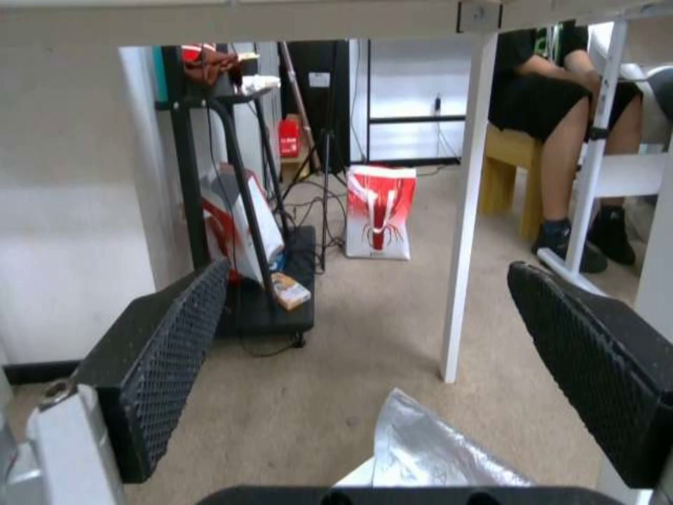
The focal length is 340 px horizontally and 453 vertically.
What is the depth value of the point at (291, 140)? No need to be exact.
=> approximately 253 centimeters
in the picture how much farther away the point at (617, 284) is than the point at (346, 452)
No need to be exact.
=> approximately 58 centimeters
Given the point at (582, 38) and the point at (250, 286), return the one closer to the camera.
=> the point at (250, 286)
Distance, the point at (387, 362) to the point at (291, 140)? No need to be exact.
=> approximately 180 centimeters
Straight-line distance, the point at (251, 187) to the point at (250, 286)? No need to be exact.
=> approximately 28 centimeters
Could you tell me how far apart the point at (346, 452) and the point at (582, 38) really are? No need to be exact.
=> approximately 181 centimeters
